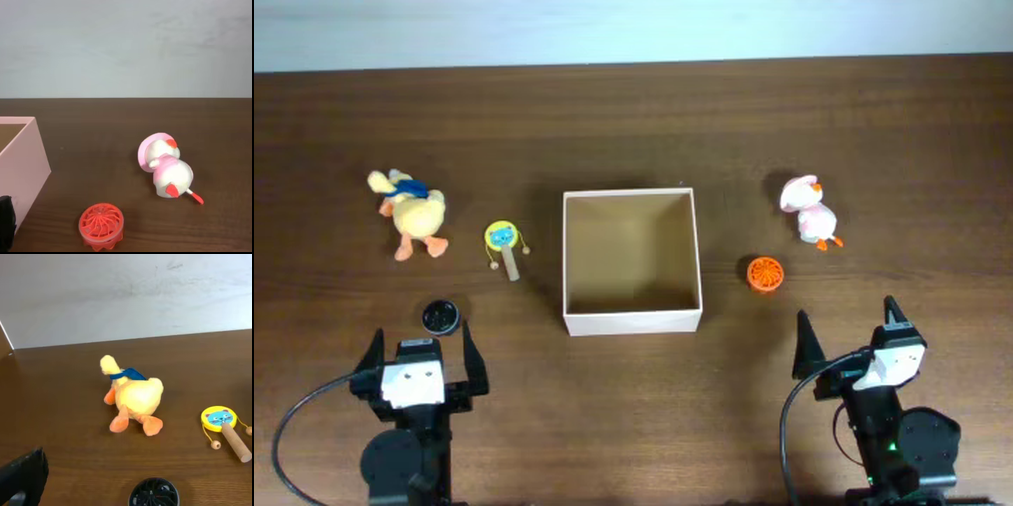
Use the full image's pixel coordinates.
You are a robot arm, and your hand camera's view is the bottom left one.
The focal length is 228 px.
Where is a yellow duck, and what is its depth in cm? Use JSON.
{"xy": [133, 396], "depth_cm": 33.4}
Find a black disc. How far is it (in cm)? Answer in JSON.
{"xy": [154, 494], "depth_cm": 23.4}
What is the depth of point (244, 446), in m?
0.278
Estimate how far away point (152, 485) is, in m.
0.241
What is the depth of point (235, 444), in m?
0.283
